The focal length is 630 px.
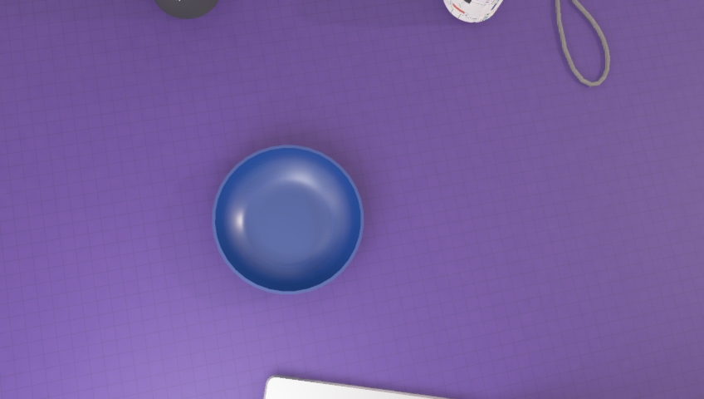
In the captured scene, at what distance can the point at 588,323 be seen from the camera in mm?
664

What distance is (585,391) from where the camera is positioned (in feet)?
2.131

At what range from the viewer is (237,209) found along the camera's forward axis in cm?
63.4

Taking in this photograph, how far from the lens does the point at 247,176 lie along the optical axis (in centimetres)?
63.4

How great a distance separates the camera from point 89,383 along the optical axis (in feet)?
1.960

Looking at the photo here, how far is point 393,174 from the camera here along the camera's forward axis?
0.671 metres

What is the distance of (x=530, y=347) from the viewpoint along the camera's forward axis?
2.138ft

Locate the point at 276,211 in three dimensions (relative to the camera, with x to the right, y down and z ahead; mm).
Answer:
(-78, 12, 645)

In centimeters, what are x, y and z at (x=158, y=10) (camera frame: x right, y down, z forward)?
(-20.8, -20.3, 67.6)

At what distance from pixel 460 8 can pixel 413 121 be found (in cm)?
13.5

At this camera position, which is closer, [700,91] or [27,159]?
[27,159]

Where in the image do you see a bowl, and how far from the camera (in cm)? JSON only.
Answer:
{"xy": [287, 219], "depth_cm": 64.5}

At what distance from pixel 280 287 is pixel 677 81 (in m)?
0.515

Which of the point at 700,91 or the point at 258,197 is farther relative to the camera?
the point at 700,91

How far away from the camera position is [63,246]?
61.9cm

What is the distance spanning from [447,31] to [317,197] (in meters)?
0.244

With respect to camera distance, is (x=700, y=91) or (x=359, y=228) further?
(x=700, y=91)

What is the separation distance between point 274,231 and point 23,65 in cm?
31.1
